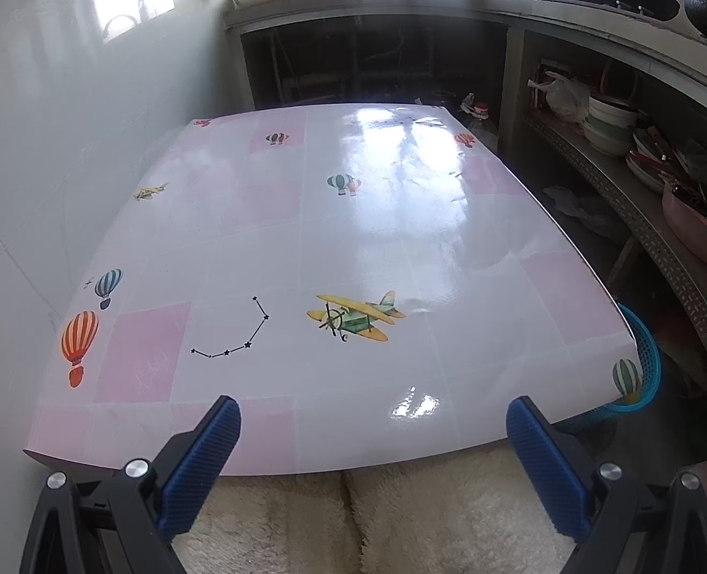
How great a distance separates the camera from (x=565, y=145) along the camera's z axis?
2.335 feet

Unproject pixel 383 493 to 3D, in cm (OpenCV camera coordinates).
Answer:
(1.8, 13.4, 18.4)

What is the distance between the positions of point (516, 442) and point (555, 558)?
0.422 feet

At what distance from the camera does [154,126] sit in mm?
541

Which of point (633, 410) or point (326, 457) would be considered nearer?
point (326, 457)

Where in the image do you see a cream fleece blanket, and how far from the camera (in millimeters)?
(369, 534), 183 millimeters

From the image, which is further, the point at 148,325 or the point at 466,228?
the point at 466,228

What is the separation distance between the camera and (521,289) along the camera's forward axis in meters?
0.235

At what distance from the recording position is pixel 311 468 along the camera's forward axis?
0.541 ft

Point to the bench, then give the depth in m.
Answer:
(315,249), 0.288 m

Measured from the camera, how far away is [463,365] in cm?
19.7

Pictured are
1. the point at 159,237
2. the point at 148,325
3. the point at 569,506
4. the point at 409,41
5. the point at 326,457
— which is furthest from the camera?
the point at 409,41

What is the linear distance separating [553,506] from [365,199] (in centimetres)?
31.4

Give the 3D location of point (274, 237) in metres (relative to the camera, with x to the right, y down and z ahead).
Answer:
(-0.075, -0.047, 0.306)

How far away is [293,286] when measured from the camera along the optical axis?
0.260 meters

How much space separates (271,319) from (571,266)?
0.259m

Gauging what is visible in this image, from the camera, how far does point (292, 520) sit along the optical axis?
0.171 m

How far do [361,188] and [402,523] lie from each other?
1.041ft

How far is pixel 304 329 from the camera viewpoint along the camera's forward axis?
230 mm
